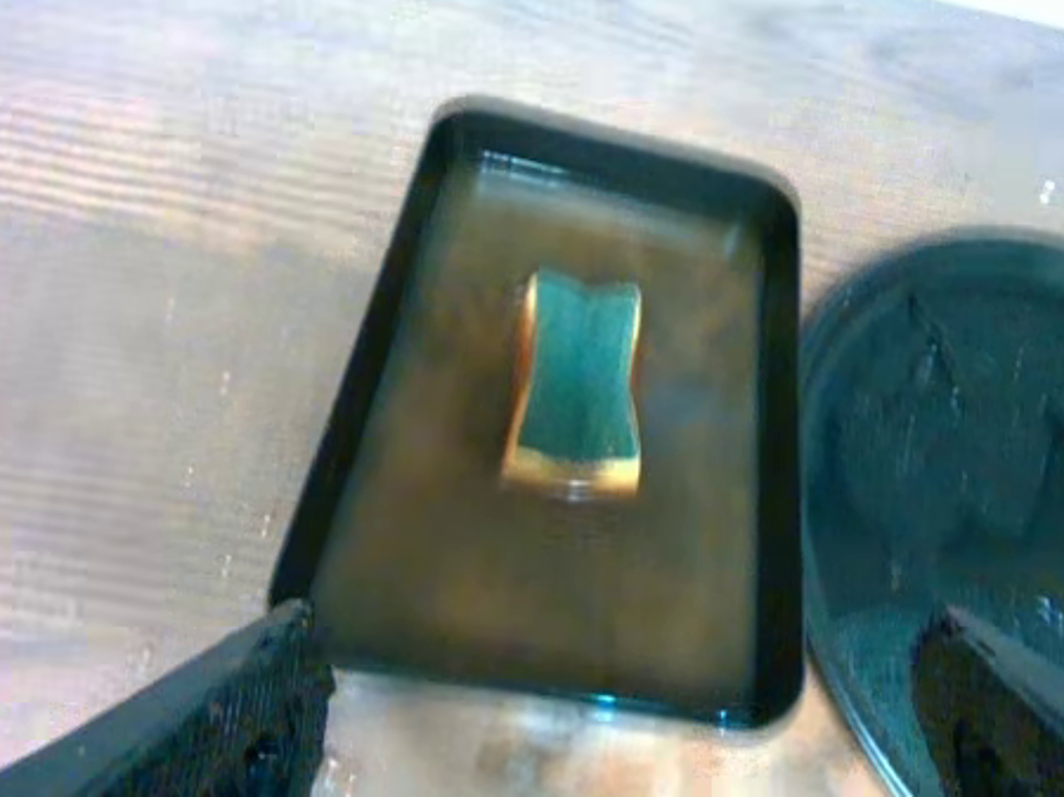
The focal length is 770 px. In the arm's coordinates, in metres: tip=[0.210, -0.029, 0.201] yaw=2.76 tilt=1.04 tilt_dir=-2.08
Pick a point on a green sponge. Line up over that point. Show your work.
Green sponge: at (573, 457)
Where the gripper would land: (485, 782)
Error right in the image: about 0.020 m
Error up in the image: about 0.113 m
Image right, in the arm's axes = (cos(yaw), sin(yaw)) = (cos(2.76), sin(2.76)) = (-0.928, 0.372)
Image up, in the arm's axes = (-sin(yaw), cos(yaw)) = (-0.372, -0.928)
Move = error right * image right + error up * image up = 0.020 * (-0.928, 0.372) + 0.113 * (-0.372, -0.928) = (-0.061, -0.097) m
Goal = tip + move = (0.210, -0.029) + (-0.061, -0.097) = (0.149, -0.126) m
Distance to move = sqrt((-0.061)^2 + (-0.097)^2) = 0.115 m
Lined up to begin with (within 0.02 m)? 0.115 >= 0.02, so no
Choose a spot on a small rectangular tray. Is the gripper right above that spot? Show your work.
Small rectangular tray: at (613, 604)
Where the gripper would land: (485, 782)
Error right in the image: about 0.043 m
Error up in the image: about 0.064 m
Image right, in the arm's axes = (cos(yaw), sin(yaw)) = (cos(2.76), sin(2.76)) = (-0.928, 0.372)
Image up, in the arm's axes = (-sin(yaw), cos(yaw)) = (-0.372, -0.928)
Move = error right * image right + error up * image up = 0.043 * (-0.928, 0.372) + 0.064 * (-0.372, -0.928) = (-0.064, -0.043) m
Goal = tip + move = (0.210, -0.029) + (-0.064, -0.043) = (0.146, -0.072) m
Distance to move = sqrt((-0.064)^2 + (-0.043)^2) = 0.077 m
Lined up (within 0.02 m)? 0.077 >= 0.02, so no
